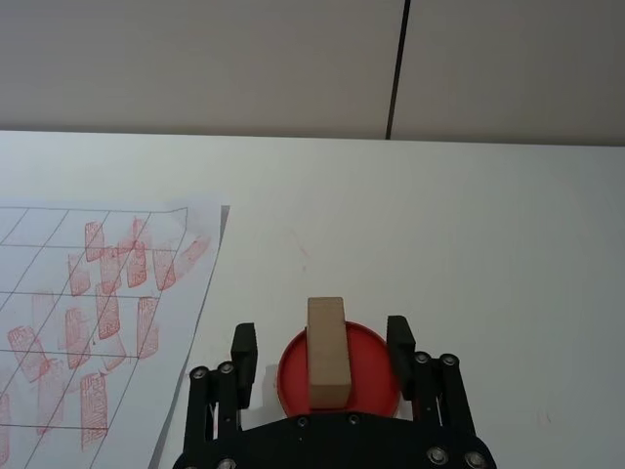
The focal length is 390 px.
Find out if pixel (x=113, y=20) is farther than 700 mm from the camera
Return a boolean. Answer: False
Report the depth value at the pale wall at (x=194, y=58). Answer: About 314 mm
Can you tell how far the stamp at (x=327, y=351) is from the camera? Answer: About 162 mm
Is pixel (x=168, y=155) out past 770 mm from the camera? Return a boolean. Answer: False
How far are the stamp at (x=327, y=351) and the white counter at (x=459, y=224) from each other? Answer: About 170 mm
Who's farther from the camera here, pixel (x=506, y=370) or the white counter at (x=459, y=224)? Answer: The white counter at (x=459, y=224)
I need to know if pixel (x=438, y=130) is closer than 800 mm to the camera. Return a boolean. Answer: True
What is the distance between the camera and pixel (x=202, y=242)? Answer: About 276 mm
